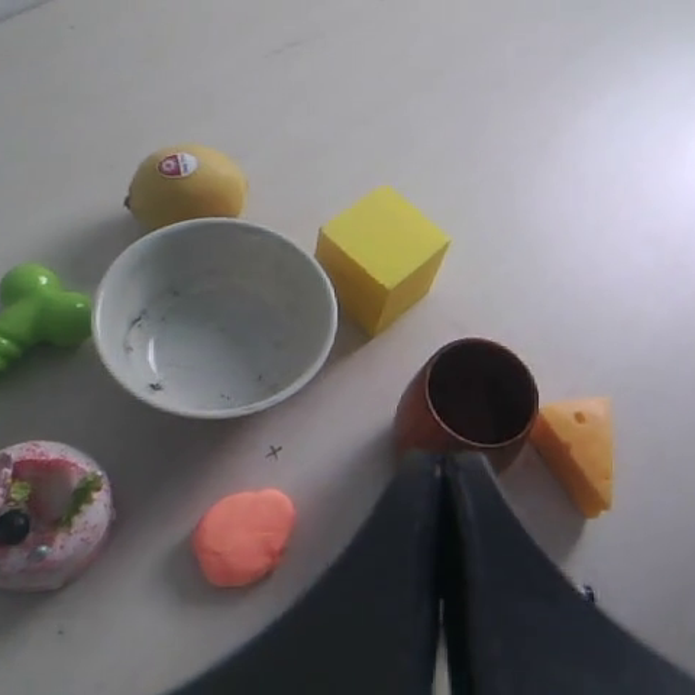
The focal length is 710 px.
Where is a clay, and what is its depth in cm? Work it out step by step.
Location: (243, 535)
Edges: (230, 494), (262, 578)
Size in pixels = sqrt((262 - 230)^2 + (578 - 494)^2) = 90 px
Physical size ≈ 4.7 cm
Depth = focal length * physical size / size in pixels = 710 * 4.7 / 90 = 37.1 cm
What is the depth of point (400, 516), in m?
0.09
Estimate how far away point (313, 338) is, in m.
0.42
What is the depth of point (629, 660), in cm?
6.4
